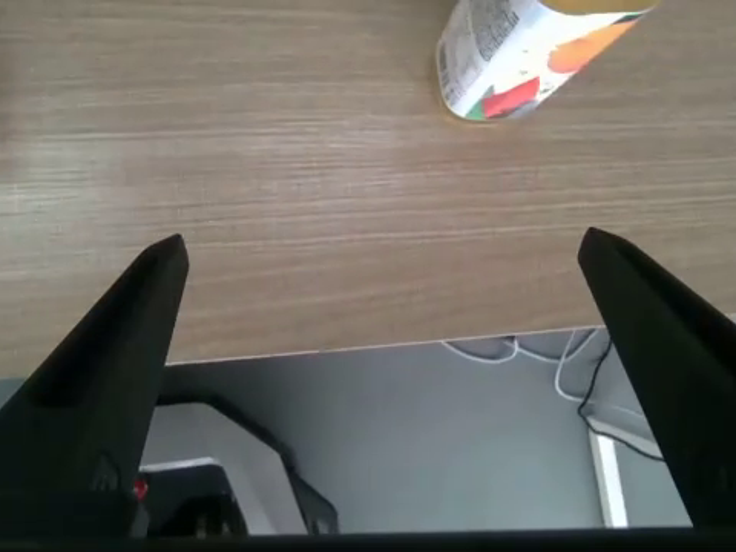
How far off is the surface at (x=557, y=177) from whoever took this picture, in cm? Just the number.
31.9
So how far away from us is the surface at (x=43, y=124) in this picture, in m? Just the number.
0.281
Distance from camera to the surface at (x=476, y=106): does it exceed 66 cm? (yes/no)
No.
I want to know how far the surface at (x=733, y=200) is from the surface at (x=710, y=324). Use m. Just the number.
0.307
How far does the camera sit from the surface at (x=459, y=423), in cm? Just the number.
102.3
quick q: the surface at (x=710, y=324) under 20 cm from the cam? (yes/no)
Yes.
